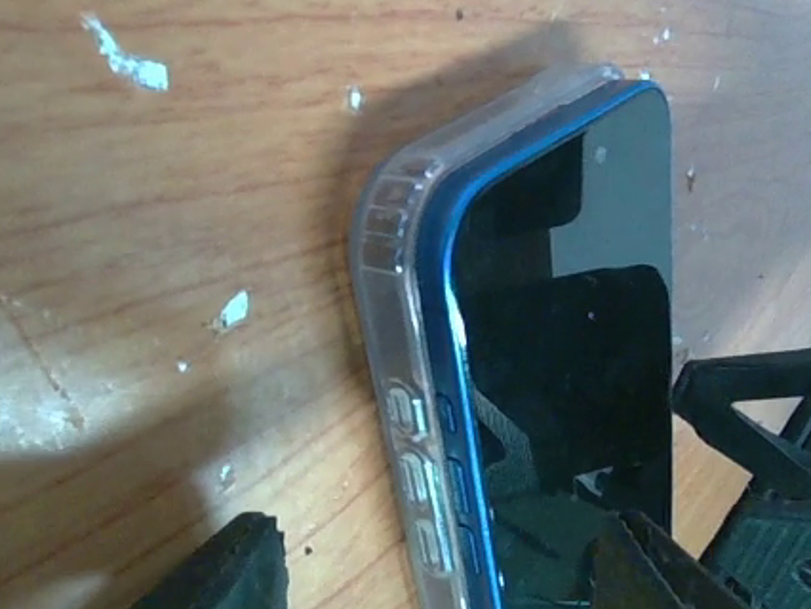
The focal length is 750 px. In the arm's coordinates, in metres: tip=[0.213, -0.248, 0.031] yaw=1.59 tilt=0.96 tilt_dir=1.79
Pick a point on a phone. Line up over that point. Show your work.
Phone: at (514, 235)
Spot straight below the gripper: (306, 499)
Gap right in the image ≈ 0.027 m
Gap up in the image ≈ 0.037 m
Image right, in the arm's axes = (cos(yaw), sin(yaw)) = (cos(1.59), sin(1.59)) = (-0.019, 1.000)
Image up, in the arm's axes = (-sin(yaw), cos(yaw)) = (-1.000, -0.019)
Move = gap right × image right + gap up × image up = 0.027 × (-0.019, 1.000) + 0.037 × (-1.000, -0.019) = (-0.038, 0.026) m
Goal = tip + move = (0.213, -0.248) + (-0.038, 0.026) = (0.175, -0.222) m
Length of the move = √((-0.038)² + 0.026²) = 0.046 m
Lined up before the move (within 0.02 m)? 0.046 ≥ 0.02, so no
